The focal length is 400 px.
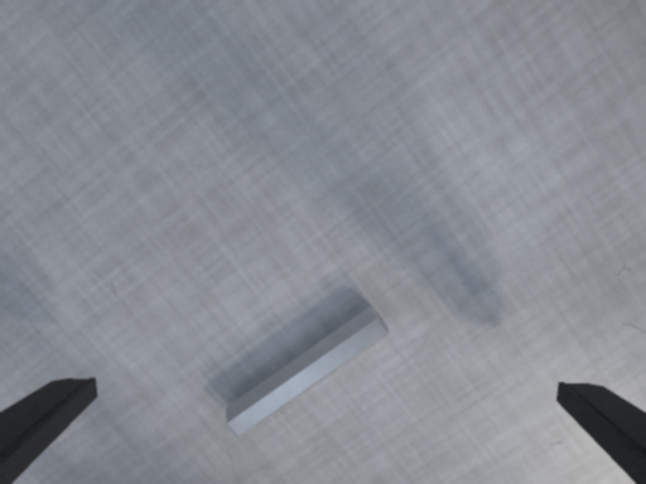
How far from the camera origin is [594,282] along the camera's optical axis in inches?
3.67

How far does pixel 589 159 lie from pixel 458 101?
0.03 metres

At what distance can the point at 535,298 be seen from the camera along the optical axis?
9.4 cm

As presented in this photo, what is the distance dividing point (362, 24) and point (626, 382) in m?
0.10

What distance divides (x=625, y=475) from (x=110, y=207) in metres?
0.14

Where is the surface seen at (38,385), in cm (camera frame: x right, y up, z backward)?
(-7.0, -3.5, -9.8)

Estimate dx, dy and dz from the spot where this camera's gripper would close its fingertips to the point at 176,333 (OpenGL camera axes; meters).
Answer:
(-0.036, 0.009, -0.013)

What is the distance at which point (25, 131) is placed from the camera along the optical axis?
8.9 centimetres

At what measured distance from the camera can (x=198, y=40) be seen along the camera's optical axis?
0.280ft

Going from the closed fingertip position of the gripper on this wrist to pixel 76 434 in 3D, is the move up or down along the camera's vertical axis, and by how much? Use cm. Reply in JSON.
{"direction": "down", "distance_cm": 1.8}

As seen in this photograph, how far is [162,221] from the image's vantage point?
0.09 metres

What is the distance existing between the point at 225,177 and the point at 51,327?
5.6cm

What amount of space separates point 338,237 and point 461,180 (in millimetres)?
30

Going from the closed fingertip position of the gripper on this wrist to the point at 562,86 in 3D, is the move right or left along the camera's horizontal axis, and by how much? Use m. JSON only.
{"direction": "right", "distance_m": 0.051}

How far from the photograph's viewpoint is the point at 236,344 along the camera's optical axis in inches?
3.79

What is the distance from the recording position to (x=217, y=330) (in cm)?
9.6

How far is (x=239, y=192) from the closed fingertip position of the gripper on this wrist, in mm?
47

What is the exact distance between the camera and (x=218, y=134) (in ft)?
0.29

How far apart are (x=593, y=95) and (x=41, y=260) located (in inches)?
5.10

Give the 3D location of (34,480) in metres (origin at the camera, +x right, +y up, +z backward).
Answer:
(-0.074, -0.061, -0.103)

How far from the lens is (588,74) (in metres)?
0.09

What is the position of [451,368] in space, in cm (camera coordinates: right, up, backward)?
(3.1, -3.1, -9.7)
